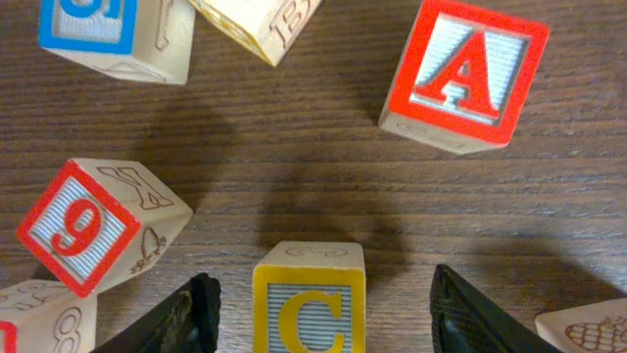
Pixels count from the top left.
In camera coordinates, pixel x=497, y=24 has a depth of 3.0 inches.
Checking pixel x=120, y=316 against pixel x=575, y=95, the one with less depth is pixel x=575, y=95.
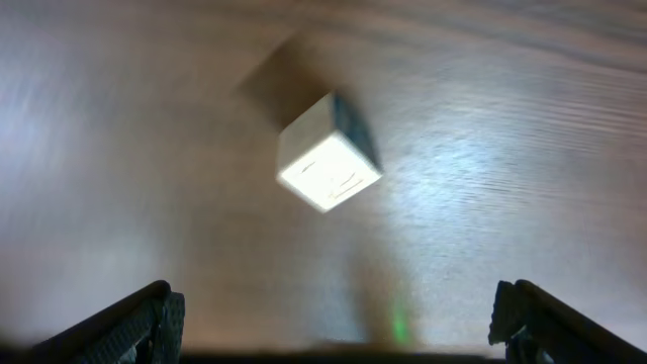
In camera coordinates, pixel x=601, y=208 has a depth of 7.4 inches.
Checking pixel x=161, y=202 against pixel x=307, y=58, the one with less depth is pixel x=307, y=58.
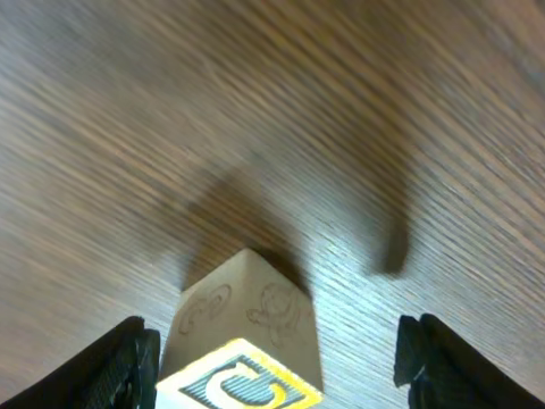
In camera coordinates, pixel x=254, y=172 has a depth of 3.5 inches.
Checking pixel x=208, y=24 against pixel x=357, y=267, the one with less depth is pixel x=208, y=24.
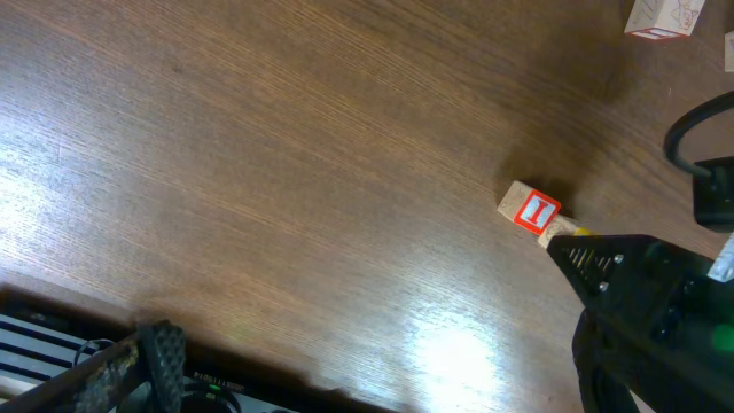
In camera coordinates, pixel x=486, y=273 has a depth of 13.5 inches.
Checking pixel x=663, y=252 against pixel x=31, y=244, the one with less depth is pixel x=663, y=252.
